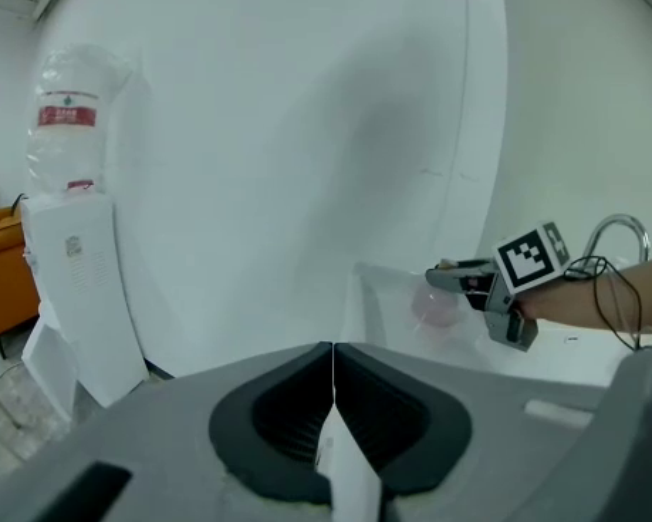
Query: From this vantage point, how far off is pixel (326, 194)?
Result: 40.9 centimeters
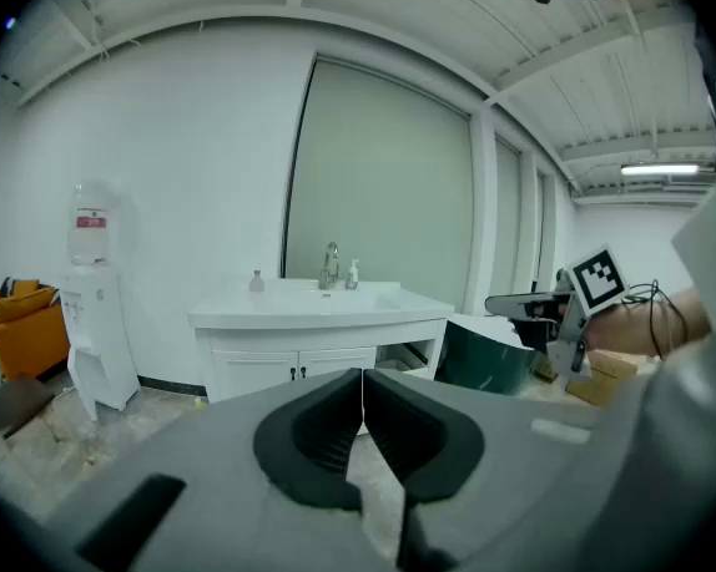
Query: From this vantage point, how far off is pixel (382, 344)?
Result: 72.2 centimeters
